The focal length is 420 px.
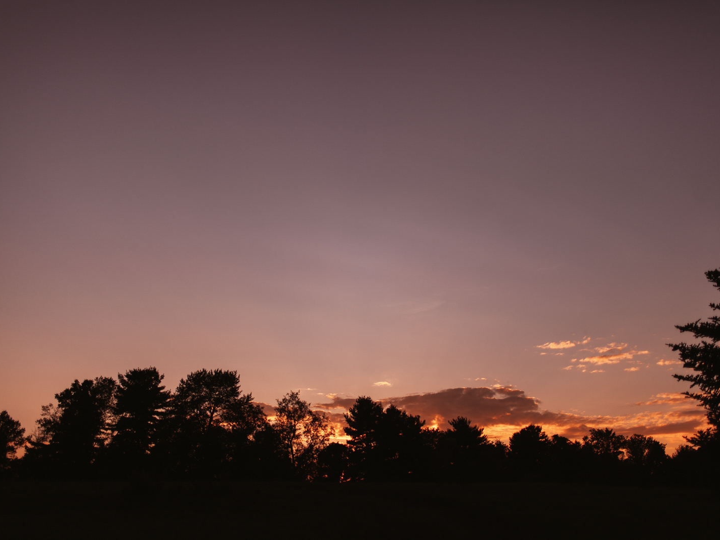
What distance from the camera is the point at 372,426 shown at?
6377cm

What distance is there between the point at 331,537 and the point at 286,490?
456 inches

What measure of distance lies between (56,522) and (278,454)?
1644 inches

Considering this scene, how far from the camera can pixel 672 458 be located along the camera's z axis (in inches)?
3070

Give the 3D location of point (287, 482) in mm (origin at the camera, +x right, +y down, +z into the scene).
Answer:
(-6147, 17922, 35277)

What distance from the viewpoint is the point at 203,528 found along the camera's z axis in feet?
67.4

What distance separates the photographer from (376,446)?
61.7 metres

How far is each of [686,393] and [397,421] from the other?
46.1 m

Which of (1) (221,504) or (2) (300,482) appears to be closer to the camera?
(1) (221,504)

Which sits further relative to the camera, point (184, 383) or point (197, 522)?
point (184, 383)

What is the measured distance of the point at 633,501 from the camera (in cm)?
3116

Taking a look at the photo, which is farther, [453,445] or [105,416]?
[453,445]

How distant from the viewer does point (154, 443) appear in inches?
2145

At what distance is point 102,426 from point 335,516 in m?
45.6

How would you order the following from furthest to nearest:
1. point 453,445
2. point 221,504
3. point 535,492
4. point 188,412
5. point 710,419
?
point 453,445 → point 188,412 → point 535,492 → point 221,504 → point 710,419

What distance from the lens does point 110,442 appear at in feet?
175

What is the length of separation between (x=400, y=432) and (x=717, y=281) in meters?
48.1

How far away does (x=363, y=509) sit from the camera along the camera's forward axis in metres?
26.8

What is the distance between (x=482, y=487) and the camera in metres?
37.1

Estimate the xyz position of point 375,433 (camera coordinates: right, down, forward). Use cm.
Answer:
(226, 2464, 6283)

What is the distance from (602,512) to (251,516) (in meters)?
22.7

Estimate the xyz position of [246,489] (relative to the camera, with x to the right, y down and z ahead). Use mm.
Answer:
(-7995, 15427, 29433)

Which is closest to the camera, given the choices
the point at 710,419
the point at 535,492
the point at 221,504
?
the point at 710,419
